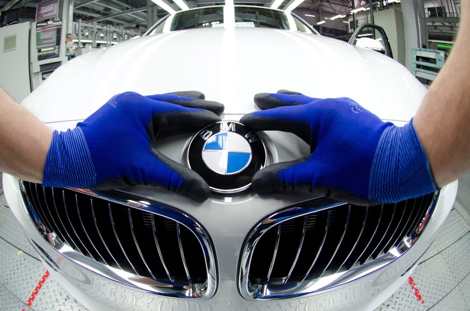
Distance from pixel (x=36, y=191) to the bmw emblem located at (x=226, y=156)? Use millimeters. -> 247 mm.
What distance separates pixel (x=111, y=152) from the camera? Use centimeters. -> 32.9 cm.
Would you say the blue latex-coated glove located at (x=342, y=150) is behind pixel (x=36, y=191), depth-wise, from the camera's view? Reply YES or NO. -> NO.
